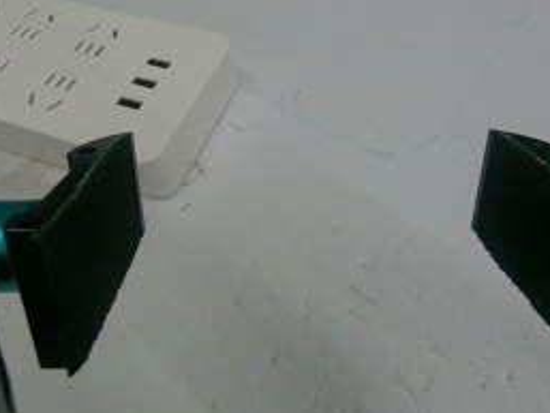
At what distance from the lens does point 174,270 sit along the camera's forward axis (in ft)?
0.660

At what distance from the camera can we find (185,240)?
209 mm

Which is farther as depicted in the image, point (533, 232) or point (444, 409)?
point (444, 409)

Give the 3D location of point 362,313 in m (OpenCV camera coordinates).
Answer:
(0.035, 0.043, 0.188)

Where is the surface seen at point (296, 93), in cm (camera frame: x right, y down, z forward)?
(1.2, -6.2, 25.1)

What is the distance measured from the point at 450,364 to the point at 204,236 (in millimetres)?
112

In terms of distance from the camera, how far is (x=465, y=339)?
0.181 m

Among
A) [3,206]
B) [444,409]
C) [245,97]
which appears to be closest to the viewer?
[3,206]

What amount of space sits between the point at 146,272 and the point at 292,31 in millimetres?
168

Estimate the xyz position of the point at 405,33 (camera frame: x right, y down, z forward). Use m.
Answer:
(0.077, -0.103, 0.271)

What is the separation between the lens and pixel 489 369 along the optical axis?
0.175 metres

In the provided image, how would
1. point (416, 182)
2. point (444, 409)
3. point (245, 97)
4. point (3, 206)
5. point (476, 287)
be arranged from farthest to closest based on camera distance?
point (245, 97) → point (416, 182) → point (476, 287) → point (444, 409) → point (3, 206)

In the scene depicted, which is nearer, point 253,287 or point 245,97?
point 253,287

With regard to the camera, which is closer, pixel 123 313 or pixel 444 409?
pixel 444 409

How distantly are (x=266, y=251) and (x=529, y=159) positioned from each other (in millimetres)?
128

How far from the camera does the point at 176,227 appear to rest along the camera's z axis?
212mm

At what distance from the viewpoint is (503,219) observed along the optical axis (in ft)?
0.334

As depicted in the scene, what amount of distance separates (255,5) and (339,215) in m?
0.161

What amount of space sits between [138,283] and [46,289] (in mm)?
128

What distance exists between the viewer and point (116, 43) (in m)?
0.235

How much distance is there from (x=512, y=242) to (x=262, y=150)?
149mm

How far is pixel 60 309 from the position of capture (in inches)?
3.01

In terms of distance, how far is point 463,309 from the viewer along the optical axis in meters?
0.187
